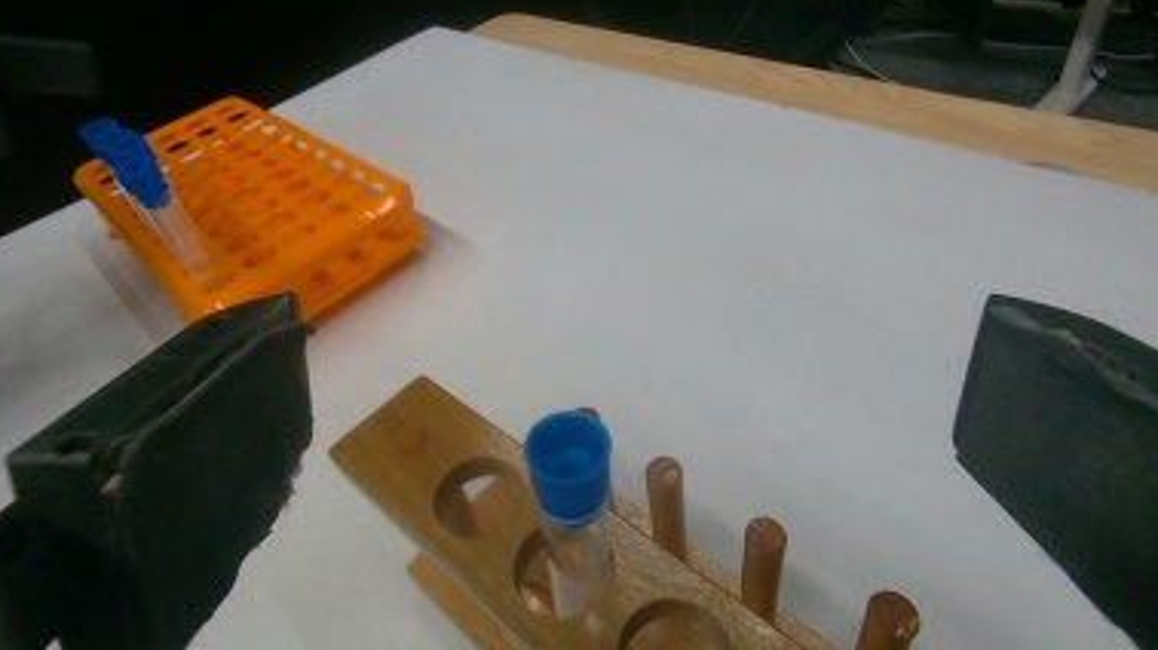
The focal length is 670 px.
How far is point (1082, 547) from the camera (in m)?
0.068
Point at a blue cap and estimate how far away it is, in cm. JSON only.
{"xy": [565, 443], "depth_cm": 12.8}
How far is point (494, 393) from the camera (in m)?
0.301
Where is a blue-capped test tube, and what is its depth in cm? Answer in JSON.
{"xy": [117, 145], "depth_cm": 28.6}
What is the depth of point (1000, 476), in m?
0.078
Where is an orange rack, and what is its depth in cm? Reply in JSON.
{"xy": [304, 216], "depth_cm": 35.3}
